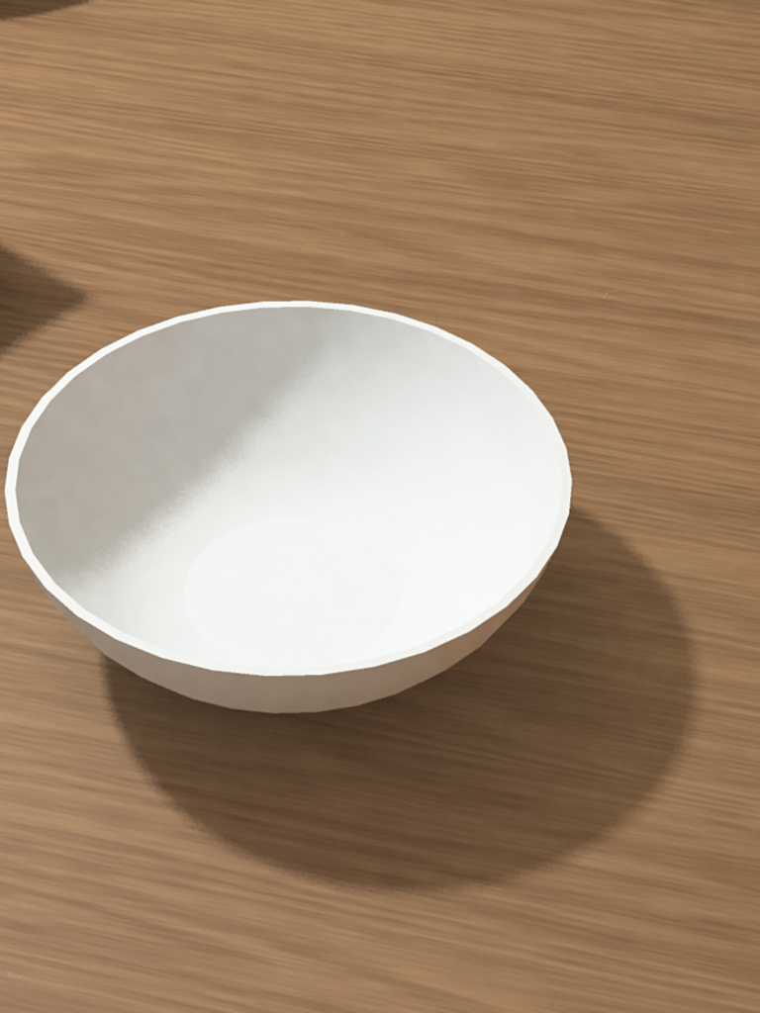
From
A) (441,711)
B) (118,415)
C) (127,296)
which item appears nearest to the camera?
(441,711)

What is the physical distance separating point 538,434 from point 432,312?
145 mm

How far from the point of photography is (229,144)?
868mm

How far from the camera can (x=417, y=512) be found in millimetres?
684

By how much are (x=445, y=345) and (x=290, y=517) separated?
0.078 metres

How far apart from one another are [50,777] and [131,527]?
98mm

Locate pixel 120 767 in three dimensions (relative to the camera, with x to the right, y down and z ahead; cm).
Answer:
(-7.8, 7.8, 61.2)

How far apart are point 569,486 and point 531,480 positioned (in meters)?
0.028

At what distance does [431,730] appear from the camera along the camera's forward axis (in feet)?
2.051

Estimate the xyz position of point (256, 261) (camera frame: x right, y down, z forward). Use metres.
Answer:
(-0.049, -0.097, 0.805)

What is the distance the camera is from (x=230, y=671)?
565 mm

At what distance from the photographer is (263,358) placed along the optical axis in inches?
27.43

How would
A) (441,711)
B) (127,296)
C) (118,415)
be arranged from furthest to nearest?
(127,296) > (118,415) > (441,711)

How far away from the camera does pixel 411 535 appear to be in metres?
0.681

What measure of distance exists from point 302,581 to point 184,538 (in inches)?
1.72

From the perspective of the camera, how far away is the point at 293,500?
0.694 meters

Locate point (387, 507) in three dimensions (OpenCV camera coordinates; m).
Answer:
(0.003, 0.001, 0.689)

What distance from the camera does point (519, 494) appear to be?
65.7 cm

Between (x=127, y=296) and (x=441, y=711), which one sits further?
(x=127, y=296)

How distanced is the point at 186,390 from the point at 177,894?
0.616 feet

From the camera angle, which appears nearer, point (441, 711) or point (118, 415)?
point (441, 711)

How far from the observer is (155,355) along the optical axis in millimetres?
683

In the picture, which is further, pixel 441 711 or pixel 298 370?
pixel 298 370
